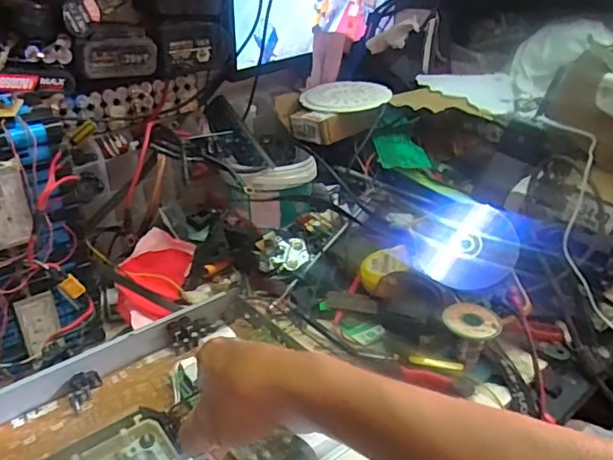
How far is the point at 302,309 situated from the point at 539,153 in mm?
409

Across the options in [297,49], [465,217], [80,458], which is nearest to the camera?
[80,458]

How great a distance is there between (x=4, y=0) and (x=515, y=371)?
714mm

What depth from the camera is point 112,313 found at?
662 millimetres

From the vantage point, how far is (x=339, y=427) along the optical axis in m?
0.30

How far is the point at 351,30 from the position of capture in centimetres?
99.0

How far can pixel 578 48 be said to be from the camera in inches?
33.40

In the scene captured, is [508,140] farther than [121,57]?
Yes

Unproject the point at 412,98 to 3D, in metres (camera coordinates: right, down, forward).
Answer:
(0.169, -0.211, 0.865)

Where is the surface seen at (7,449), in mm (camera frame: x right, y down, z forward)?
(-251, 184, 434)

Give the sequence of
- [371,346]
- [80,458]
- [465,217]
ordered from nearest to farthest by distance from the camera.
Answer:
1. [80,458]
2. [371,346]
3. [465,217]

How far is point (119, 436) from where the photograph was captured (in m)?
0.43

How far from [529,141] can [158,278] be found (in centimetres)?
55.0

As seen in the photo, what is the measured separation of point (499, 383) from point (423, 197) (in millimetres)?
287

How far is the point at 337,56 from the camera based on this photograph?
3.048ft

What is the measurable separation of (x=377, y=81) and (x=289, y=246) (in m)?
0.36

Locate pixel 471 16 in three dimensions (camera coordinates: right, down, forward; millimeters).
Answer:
(291, -378, 960)

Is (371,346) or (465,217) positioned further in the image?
(465,217)

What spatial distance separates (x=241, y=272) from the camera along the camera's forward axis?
759 mm

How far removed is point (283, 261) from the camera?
0.71 m

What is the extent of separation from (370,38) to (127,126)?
1.542 ft

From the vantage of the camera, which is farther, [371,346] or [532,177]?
[532,177]

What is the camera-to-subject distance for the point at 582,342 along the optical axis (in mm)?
629
